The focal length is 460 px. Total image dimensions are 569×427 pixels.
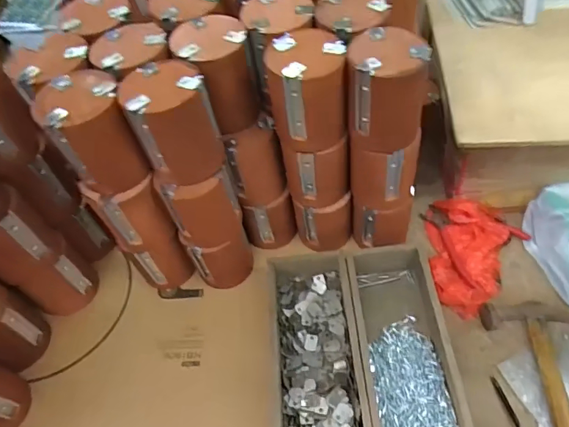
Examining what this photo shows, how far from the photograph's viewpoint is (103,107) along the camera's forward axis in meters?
0.428

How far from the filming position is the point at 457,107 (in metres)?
0.513

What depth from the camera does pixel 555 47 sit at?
0.544 meters

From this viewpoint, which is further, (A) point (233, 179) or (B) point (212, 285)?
(B) point (212, 285)

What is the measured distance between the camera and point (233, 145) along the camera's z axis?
1.717ft

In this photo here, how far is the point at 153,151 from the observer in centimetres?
46.4

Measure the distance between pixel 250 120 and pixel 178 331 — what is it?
289 millimetres

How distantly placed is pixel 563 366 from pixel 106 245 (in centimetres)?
63.7

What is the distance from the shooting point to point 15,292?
0.574 meters

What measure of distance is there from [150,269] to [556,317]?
20.75 inches

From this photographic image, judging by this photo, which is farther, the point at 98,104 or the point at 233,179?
the point at 233,179

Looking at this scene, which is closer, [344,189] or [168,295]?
[344,189]

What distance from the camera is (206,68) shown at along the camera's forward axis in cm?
45.8

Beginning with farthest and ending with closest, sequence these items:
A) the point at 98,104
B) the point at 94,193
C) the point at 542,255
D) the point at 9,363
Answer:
the point at 542,255 > the point at 9,363 > the point at 94,193 > the point at 98,104

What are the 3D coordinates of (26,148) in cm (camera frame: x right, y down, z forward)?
(-28.8, -7.2, 53.4)

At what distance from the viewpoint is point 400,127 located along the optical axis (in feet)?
1.494

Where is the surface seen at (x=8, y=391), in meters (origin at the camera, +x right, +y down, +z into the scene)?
(-0.314, 0.203, 0.546)

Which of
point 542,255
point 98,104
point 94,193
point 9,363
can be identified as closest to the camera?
point 98,104

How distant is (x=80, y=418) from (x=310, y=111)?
1.467 ft

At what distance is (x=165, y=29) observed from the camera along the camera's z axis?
497 mm

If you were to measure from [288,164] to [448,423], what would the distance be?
13.25 inches

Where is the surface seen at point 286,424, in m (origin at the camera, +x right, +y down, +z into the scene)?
(0.003, 0.227, 0.497)

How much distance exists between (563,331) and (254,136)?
18.03 inches
